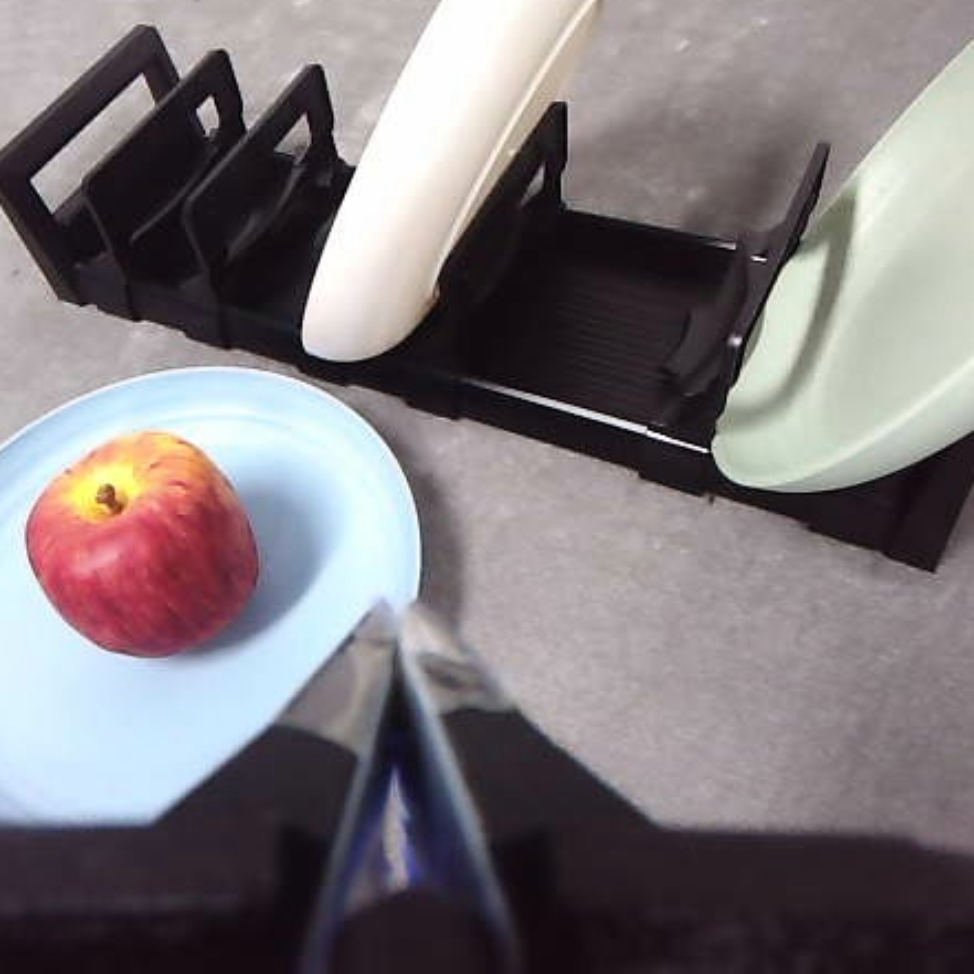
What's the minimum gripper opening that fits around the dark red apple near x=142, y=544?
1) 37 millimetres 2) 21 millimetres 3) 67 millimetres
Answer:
3)
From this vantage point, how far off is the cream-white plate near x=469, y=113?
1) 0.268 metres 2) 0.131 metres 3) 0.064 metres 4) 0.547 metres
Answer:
1)
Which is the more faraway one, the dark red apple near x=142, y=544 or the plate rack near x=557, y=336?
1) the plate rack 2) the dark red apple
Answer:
1)
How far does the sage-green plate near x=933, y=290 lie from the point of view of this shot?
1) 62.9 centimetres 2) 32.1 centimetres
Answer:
2)
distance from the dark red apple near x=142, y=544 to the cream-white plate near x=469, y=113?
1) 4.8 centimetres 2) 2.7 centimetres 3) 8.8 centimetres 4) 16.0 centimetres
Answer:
4)
